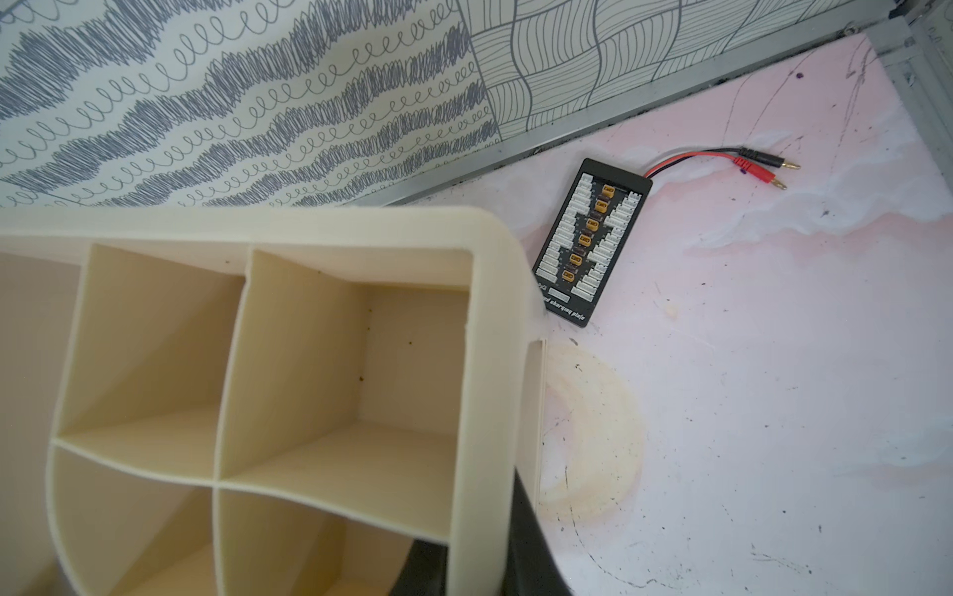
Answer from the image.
Can I get the width of the black connector board at x=607, y=195?
=> 2.6 in
How long is the black connector board at x=607, y=195, measured along its longest visible side?
=> 5.6 in
